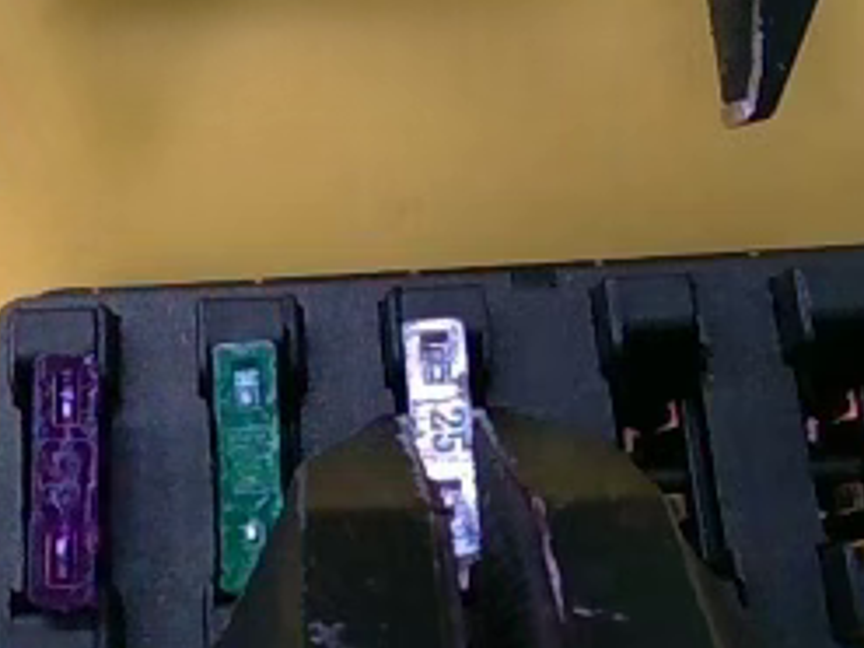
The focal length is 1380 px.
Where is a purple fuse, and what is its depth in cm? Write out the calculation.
Location: (68, 502)
Opposite edges: (61, 614), (66, 355)
Size in the image = √((66 - 61)² + (614 - 355)²) = 259 px
Actual size ≈ 2.1 cm
Distance = focal length · actual size / size in the image = 1380 · 2.1 / 259 = 11.2 cm
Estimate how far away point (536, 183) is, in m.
0.148
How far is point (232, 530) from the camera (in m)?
0.109
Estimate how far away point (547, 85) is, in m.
0.152
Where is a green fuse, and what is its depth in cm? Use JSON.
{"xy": [243, 467], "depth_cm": 11.0}
